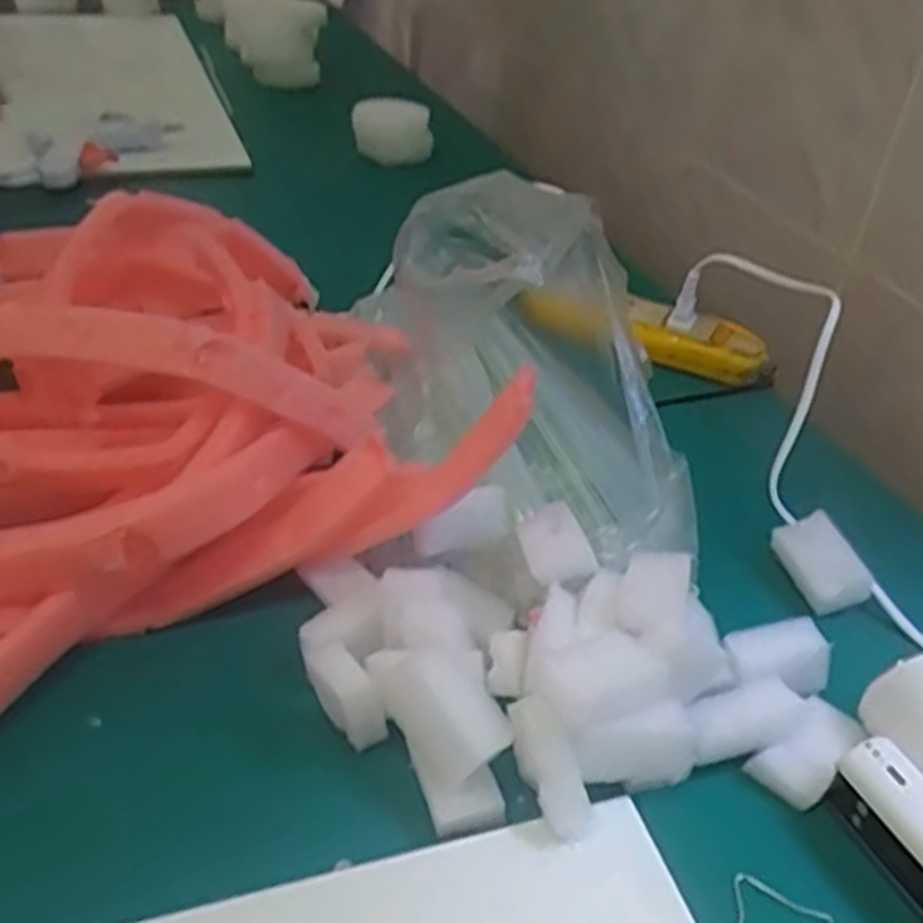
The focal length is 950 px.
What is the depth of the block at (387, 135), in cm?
98.3
